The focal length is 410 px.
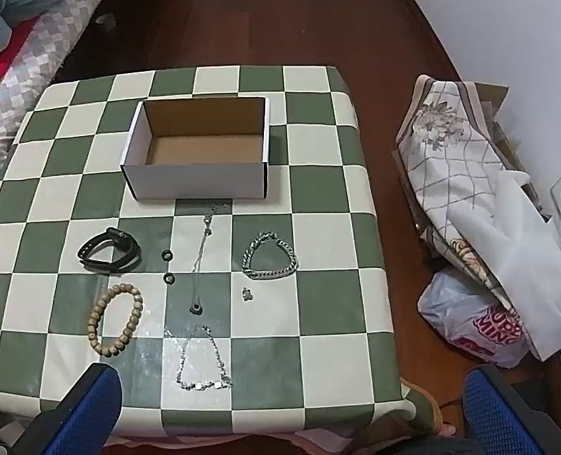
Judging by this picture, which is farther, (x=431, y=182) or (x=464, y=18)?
(x=464, y=18)

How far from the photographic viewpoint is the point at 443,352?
2.848 feet

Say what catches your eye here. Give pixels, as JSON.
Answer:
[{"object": "silver chain", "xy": [203, 361]}]

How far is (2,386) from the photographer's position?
0.383 m

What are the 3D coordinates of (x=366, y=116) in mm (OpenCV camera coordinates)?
(276, -361, 1275)

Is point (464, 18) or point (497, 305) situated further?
point (464, 18)

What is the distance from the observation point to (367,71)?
140.7 cm

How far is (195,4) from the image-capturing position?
1.644 metres

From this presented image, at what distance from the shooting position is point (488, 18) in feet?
3.426

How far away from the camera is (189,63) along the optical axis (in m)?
1.394

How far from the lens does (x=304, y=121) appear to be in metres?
0.613

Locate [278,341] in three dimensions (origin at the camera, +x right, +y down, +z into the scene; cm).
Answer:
(-0.2, 12.4, 43.5)

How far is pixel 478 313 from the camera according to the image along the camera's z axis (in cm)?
76.2

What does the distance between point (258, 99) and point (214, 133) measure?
0.090 m

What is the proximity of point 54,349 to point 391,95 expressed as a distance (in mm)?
1285

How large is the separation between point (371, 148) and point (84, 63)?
1.150 m

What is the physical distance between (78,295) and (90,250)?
0.062m
